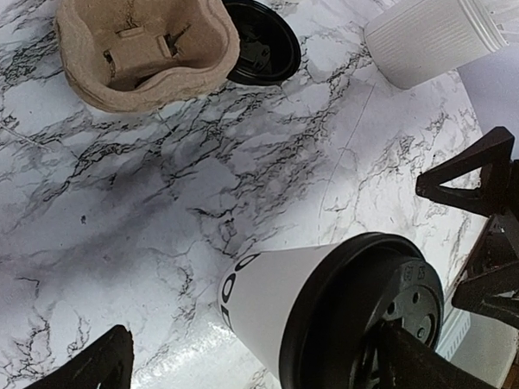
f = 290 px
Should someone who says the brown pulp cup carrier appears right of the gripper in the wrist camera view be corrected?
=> yes
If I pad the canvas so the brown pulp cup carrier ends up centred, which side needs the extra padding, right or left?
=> left
